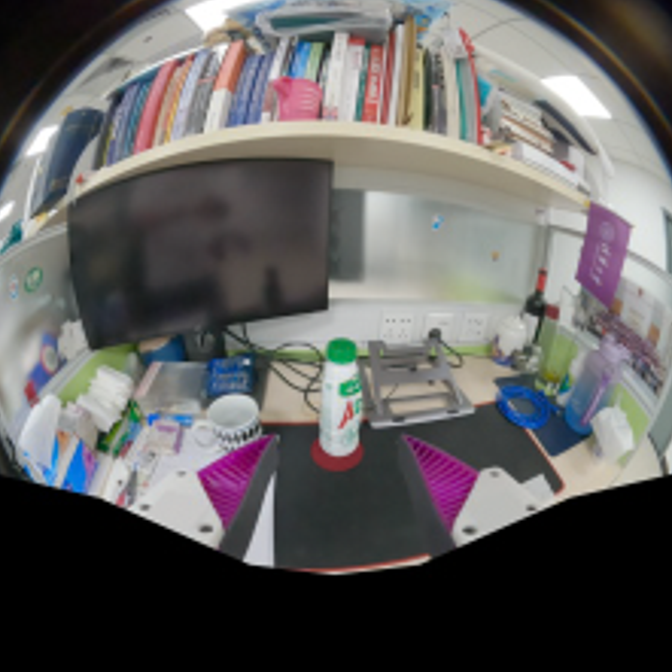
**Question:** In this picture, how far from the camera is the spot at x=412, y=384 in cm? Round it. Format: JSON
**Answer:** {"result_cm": 59}

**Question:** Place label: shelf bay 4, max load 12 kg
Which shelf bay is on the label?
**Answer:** Bay 4

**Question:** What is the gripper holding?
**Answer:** The gripper isn't holding anything.

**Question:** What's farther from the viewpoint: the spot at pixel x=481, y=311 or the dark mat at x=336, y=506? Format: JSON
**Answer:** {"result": "spot at pixel x=481, y=311"}

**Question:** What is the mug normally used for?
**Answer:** Drinking hot drinks

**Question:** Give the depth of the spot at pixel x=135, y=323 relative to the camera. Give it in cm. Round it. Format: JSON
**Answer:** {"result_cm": 41}

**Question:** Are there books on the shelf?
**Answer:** Yes, many books.

